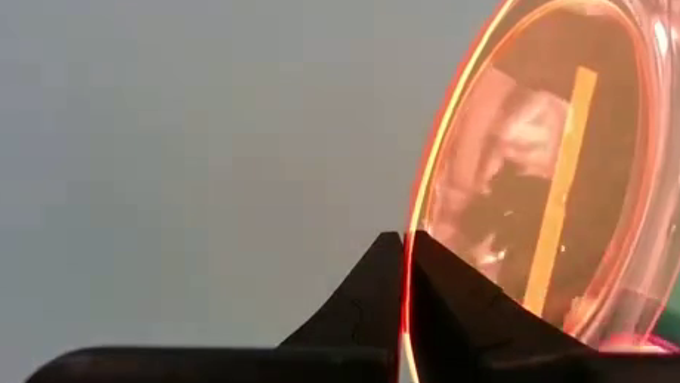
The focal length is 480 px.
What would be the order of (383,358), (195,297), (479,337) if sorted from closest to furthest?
(383,358)
(479,337)
(195,297)

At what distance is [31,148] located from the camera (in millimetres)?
179

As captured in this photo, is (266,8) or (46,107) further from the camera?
(266,8)

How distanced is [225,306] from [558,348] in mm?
171

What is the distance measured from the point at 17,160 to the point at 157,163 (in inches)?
1.89

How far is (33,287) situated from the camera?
0.180 meters

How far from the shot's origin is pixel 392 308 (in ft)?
0.230

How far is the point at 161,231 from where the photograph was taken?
198 millimetres

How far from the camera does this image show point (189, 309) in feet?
0.666

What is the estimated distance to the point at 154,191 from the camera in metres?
0.197

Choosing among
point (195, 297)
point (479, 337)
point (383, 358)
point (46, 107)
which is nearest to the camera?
point (383, 358)

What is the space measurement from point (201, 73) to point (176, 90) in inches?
0.52

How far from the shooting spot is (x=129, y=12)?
19.2cm

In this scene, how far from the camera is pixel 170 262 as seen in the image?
0.655 ft

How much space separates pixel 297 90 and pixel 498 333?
0.177m

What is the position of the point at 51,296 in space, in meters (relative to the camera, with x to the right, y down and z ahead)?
(-0.108, 0.039, 0.182)

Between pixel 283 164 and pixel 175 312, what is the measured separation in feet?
0.252

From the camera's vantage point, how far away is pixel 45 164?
181mm

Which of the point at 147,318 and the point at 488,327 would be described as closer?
the point at 488,327

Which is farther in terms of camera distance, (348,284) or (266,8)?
(266,8)

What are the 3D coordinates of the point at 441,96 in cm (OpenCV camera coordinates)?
(5.5, -5.1, 25.6)

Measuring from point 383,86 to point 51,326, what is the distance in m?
0.176

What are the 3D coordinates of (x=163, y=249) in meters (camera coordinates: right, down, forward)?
(-0.072, 0.023, 0.198)
